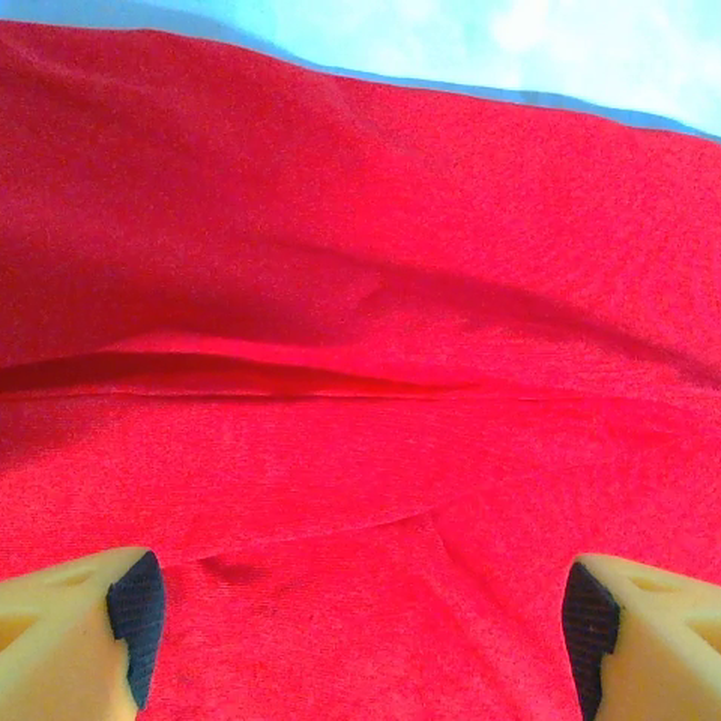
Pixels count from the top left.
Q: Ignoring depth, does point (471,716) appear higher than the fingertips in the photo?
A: No.
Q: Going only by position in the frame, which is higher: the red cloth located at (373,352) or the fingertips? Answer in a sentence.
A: The red cloth located at (373,352) is higher in the frame.
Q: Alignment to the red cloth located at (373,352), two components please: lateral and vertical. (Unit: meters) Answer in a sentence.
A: Aiming the tool tip at the red cloth without moving forward requires 0.003 metres right and 0.006 metres up.
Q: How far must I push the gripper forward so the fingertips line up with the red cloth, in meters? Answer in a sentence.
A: The forward distance from the fingertips along the gripper's pointing direction to the red cloth is 0.074 metres.
